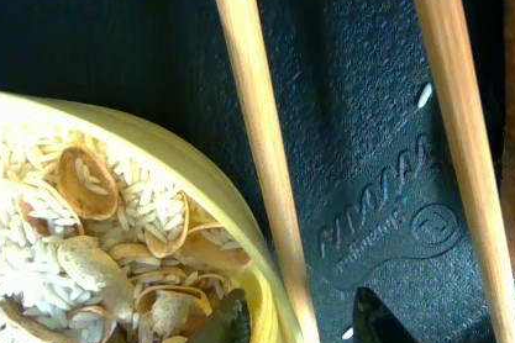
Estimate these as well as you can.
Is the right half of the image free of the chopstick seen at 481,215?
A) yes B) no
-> B
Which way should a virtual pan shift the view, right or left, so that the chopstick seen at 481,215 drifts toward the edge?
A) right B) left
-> B
